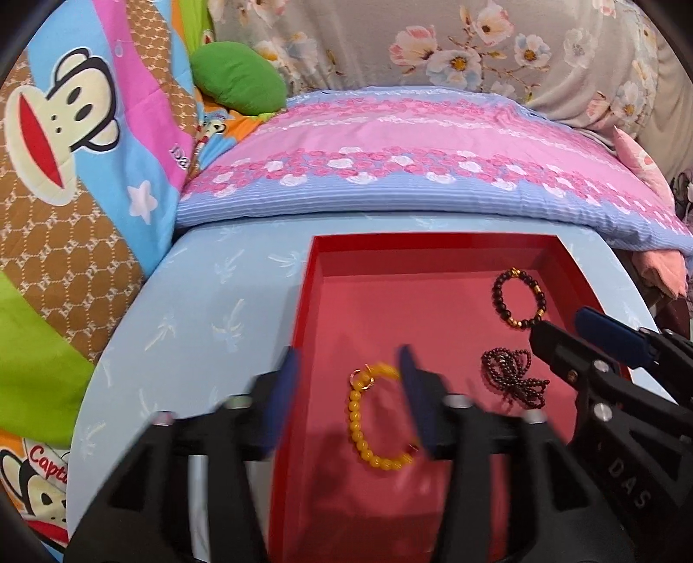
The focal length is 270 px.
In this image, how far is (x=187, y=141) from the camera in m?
0.37

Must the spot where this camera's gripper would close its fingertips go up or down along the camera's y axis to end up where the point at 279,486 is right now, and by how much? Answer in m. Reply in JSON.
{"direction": "down", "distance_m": 0.067}

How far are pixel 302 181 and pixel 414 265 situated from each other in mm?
190

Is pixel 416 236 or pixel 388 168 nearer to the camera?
pixel 416 236

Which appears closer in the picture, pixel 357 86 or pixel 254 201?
pixel 254 201

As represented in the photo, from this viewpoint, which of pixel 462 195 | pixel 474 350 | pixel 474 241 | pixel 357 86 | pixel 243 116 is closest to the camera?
pixel 474 350

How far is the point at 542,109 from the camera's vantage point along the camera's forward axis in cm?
67.6

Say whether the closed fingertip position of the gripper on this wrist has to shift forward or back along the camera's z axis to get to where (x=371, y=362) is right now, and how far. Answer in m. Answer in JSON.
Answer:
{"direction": "forward", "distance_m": 0.059}

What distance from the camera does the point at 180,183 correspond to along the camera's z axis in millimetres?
343

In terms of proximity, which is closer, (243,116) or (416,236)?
(416,236)

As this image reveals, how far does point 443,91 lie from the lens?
2.417 ft

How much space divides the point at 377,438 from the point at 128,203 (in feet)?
1.19

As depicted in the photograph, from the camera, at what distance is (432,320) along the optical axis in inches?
8.21

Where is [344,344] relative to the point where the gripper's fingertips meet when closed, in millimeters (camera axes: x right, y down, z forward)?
(-1, 14, 72)

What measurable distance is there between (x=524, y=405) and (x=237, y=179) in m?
0.44

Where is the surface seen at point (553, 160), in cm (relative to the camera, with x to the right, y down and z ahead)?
(42.6, -24.9, 38.3)

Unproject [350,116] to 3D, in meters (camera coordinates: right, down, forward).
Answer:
(0.008, -0.402, 0.561)

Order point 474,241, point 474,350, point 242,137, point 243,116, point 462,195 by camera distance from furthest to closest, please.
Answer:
point 243,116, point 242,137, point 462,195, point 474,241, point 474,350

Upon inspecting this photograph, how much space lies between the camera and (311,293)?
0.20 meters

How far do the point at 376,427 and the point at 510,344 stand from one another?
12.6cm

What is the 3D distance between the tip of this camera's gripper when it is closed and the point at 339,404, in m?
0.06

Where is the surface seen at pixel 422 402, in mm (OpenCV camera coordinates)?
(25, 40, 80)

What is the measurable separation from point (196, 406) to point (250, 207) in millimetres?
246

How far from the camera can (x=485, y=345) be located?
187mm

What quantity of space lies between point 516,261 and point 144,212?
0.44 meters

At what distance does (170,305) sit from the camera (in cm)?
24.9

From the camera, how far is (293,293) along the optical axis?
24.8 centimetres
